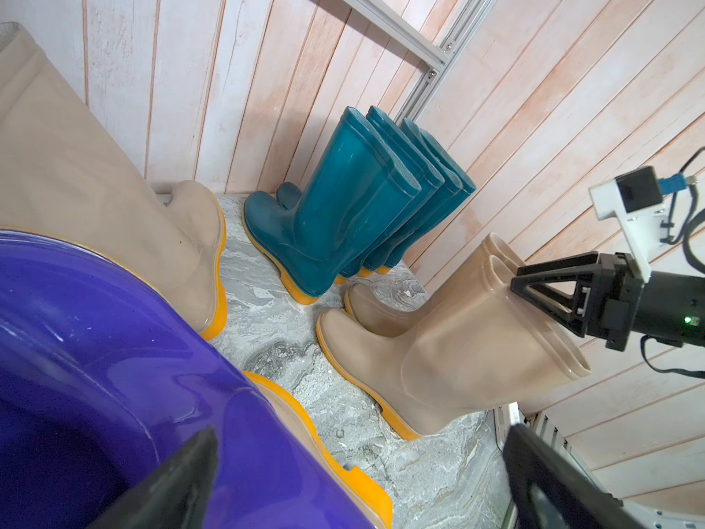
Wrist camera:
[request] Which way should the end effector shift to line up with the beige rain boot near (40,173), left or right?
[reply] Left.
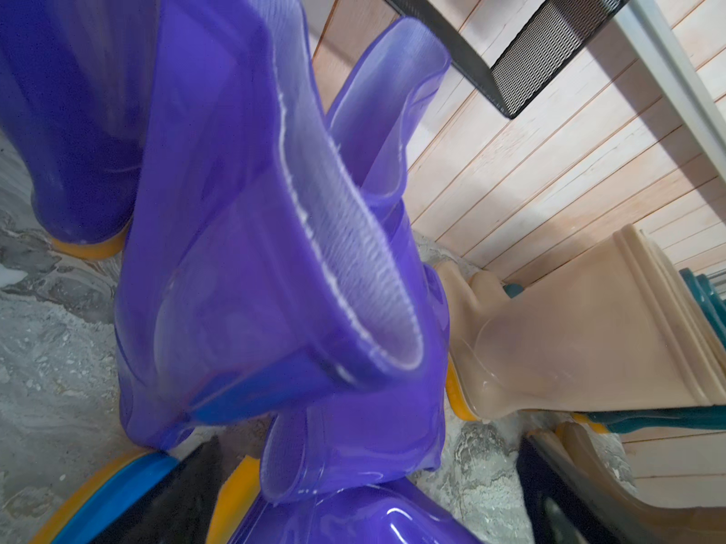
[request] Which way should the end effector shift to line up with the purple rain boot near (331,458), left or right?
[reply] Left.
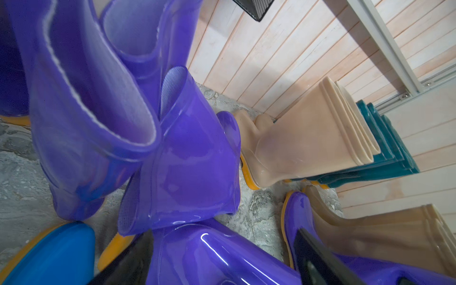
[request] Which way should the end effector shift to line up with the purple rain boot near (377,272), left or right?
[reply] Right.
